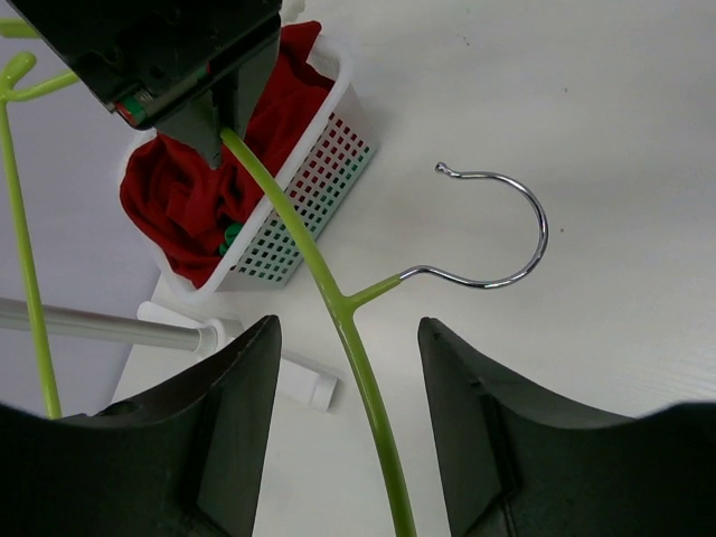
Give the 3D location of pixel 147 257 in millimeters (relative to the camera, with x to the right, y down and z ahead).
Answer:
(-312, -22, 637)

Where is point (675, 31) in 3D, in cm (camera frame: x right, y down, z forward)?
(22.0, -16.8, 30.1)

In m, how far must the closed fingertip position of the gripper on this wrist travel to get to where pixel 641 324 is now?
0.206

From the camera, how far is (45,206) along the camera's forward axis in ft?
1.750

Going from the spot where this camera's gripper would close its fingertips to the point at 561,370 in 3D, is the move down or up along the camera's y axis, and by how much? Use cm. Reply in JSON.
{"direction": "down", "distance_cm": 4.4}

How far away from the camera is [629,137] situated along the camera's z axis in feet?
0.978

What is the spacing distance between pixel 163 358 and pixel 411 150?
0.414 meters

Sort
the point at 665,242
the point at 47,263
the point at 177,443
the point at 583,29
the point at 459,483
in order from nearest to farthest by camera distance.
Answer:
the point at 177,443, the point at 459,483, the point at 665,242, the point at 583,29, the point at 47,263

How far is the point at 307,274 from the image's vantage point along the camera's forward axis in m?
0.451

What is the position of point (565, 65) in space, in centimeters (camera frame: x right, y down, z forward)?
(16.4, -16.5, 34.4)

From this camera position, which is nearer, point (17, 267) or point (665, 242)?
point (665, 242)

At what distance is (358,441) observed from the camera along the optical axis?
0.356 m

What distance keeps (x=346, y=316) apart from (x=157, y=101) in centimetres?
9.0

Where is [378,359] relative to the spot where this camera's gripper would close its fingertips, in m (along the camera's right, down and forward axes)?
(0.018, 0.054, 0.219)

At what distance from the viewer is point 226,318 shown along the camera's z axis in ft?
1.683

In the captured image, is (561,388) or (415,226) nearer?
(561,388)

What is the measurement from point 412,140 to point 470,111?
0.198 feet

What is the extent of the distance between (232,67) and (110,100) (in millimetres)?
39

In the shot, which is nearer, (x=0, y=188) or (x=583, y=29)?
(x=583, y=29)

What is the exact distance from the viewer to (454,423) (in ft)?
0.331

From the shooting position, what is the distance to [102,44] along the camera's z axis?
115 millimetres

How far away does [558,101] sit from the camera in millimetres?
339

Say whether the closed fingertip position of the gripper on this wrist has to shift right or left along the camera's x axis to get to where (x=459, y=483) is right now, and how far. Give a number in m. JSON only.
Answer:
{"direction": "right", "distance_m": 0.024}

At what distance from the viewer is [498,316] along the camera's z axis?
31.7cm

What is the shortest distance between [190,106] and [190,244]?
10.74 inches

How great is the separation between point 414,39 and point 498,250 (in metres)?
0.268

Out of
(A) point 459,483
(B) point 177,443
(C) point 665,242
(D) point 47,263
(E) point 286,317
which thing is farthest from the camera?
(D) point 47,263
